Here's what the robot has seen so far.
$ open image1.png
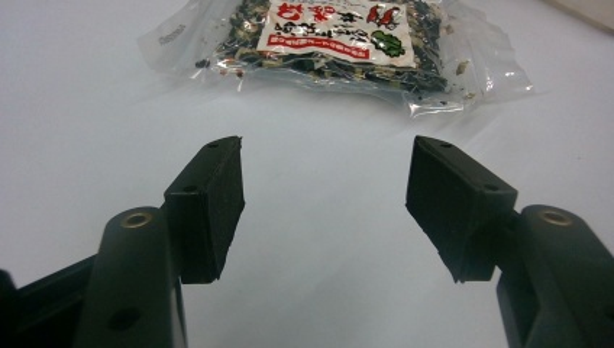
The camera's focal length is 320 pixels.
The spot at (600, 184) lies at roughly 209 millimetres from the camera.
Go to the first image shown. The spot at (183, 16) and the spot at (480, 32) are 249 millimetres apart.
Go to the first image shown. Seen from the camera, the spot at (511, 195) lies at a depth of 74 millimetres.
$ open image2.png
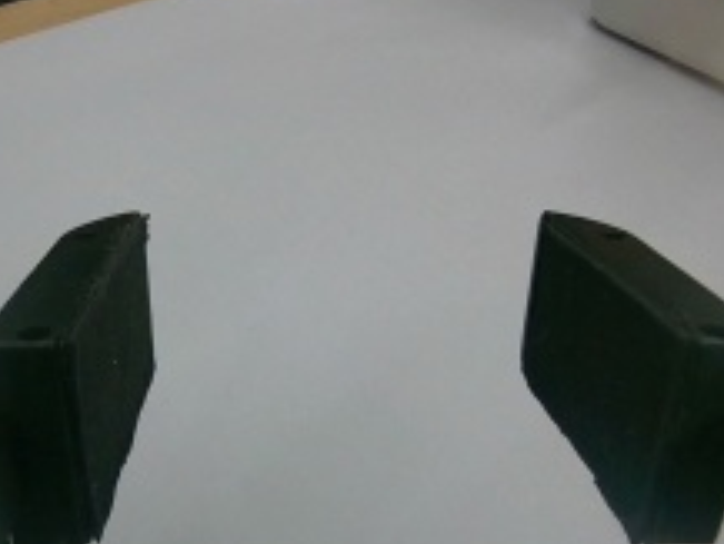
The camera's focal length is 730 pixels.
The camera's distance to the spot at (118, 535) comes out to 184 millimetres.
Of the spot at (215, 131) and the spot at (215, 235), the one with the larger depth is the spot at (215, 131).
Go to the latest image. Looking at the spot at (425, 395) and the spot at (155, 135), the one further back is the spot at (155, 135).
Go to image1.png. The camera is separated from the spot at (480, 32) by 264 millimetres.
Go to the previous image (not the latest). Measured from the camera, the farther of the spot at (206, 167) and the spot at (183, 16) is the spot at (183, 16).
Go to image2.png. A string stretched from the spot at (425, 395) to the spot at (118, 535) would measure 101 millimetres.
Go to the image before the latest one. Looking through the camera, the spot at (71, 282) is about 64 millimetres away.
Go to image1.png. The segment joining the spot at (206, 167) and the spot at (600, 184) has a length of 256 millimetres.
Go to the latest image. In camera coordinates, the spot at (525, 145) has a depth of 341 millimetres.
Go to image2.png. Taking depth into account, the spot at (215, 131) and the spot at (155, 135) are 26 millimetres apart.
